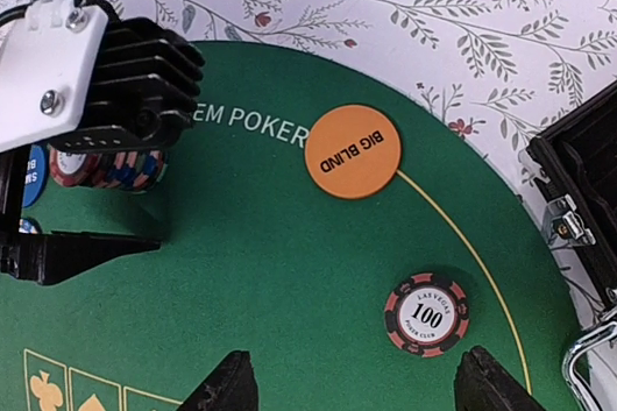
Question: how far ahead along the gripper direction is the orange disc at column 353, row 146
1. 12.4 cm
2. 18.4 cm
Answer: 1. 12.4 cm

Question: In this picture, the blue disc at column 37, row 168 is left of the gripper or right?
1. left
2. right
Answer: 1. left

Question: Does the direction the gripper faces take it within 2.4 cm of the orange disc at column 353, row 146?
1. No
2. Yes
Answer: 2. Yes

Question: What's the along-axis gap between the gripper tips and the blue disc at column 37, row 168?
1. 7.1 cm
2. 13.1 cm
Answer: 2. 13.1 cm

